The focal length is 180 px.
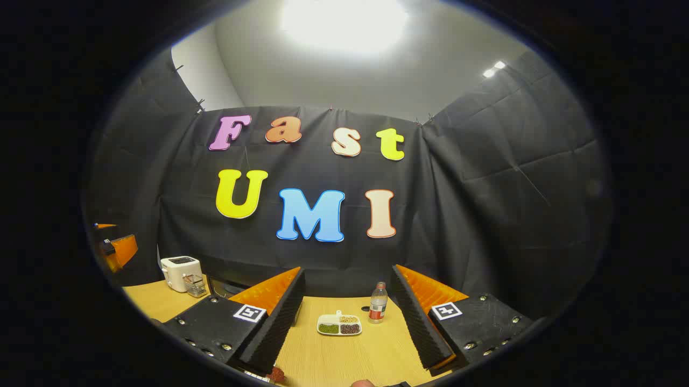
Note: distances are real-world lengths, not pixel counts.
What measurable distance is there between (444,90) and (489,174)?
1688mm

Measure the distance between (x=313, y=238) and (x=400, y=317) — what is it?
58.9cm

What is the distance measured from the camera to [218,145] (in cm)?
84.9

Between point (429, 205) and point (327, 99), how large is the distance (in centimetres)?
214.7

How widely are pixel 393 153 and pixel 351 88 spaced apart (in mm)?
1542

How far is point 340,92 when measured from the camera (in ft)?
6.385

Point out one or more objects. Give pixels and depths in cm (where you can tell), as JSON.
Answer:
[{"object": "white toaster", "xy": [180, 271]}, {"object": "divided dish", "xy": [339, 325], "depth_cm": 44.7}]

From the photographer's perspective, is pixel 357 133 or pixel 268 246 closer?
pixel 268 246

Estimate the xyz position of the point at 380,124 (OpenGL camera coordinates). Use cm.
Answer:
(24.6, 60.0, -114.6)

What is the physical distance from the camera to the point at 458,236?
78.3 centimetres

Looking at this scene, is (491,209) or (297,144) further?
(297,144)

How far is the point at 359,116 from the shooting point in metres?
1.141

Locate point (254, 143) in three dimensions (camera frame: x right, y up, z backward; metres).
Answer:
(-0.564, 0.373, -0.919)

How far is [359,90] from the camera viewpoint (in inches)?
74.03

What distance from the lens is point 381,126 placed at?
44.92 inches

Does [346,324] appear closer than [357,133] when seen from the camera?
Yes

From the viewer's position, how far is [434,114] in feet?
3.844

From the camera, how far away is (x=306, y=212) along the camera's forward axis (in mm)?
861
